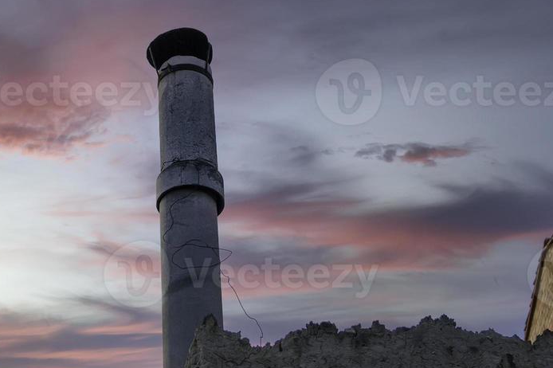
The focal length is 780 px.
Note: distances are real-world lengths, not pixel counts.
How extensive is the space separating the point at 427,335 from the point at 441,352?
11 centimetres

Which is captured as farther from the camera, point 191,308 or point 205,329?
point 191,308

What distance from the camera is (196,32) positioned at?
842 cm

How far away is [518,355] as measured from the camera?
14.6ft

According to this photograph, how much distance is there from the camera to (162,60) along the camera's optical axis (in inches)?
329

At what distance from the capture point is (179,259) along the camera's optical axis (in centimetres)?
762

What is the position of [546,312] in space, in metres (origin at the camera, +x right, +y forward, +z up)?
(3.70, 11.48, -1.76)

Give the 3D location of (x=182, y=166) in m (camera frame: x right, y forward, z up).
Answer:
(-0.96, 7.78, 0.18)

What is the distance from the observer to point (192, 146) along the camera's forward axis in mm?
7897

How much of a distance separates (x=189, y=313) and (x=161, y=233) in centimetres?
93

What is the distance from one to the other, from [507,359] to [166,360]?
3995mm

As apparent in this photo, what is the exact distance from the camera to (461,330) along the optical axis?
4456 mm

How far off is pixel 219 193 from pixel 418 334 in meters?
3.86

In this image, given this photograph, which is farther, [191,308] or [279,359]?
[191,308]

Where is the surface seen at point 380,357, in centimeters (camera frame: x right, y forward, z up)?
(53, 428, -91)

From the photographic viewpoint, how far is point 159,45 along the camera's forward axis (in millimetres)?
8362

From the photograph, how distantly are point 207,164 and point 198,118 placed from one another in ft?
1.73

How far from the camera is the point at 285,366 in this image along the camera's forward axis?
13.7ft

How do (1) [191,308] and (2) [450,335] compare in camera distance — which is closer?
(2) [450,335]

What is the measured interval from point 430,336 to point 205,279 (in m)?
3.50

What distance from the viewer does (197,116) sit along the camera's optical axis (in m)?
8.03
